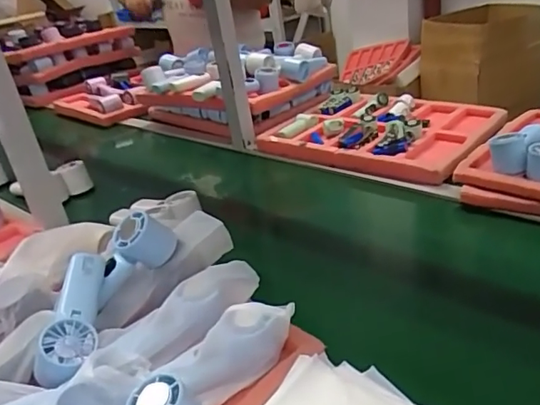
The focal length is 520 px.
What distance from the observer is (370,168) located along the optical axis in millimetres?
942

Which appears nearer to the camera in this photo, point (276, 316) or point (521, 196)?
point (276, 316)

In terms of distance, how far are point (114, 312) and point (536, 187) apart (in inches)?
23.11

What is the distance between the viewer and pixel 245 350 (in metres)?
0.54

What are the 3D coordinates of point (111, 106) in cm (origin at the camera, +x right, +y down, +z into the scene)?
(-44.7, -27.4, 152.0)

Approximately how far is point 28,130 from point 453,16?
1935 mm

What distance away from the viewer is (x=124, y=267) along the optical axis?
0.66m

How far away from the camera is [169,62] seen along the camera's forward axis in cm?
142.0

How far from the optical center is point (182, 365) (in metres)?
0.53

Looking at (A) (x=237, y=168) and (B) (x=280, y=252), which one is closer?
(B) (x=280, y=252)

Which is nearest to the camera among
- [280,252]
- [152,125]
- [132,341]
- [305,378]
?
[305,378]

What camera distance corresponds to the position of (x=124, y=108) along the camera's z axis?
1.49 metres

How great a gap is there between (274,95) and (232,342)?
0.74 metres

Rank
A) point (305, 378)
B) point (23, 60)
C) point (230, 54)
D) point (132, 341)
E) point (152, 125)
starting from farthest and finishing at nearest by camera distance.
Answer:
point (23, 60) → point (152, 125) → point (230, 54) → point (132, 341) → point (305, 378)

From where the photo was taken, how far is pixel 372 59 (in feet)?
8.28

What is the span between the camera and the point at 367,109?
1106 millimetres

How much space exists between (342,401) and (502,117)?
73.3 cm

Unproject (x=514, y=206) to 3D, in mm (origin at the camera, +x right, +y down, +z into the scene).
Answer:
(360, 6, 733)

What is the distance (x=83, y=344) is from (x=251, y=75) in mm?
799

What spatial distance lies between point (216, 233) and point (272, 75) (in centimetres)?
60.9

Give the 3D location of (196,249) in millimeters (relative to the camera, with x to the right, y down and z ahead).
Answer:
(-94, 60, 681)

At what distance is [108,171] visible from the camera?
1.46m
